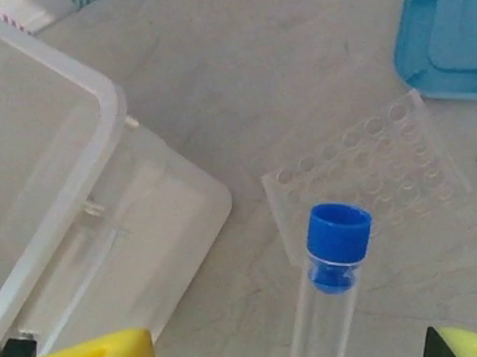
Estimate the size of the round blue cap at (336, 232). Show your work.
Physical size ≈ 1.5 cm
Edges: (307, 229), (368, 237)
Size in the image = √((368 − 307)² + (237 − 229)²) = 62 px
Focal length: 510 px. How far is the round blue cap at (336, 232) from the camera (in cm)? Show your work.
Distance = focal length × physical size ÷ size in the image = 510 × 1.5 ÷ 62 = 12.3 cm
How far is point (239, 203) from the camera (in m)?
0.440
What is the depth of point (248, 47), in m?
0.499
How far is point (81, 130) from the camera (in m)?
0.568
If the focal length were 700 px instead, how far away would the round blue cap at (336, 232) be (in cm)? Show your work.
Distance = focal length × physical size ÷ size in the image = 700 × 1.5 ÷ 62 = 16.9 cm
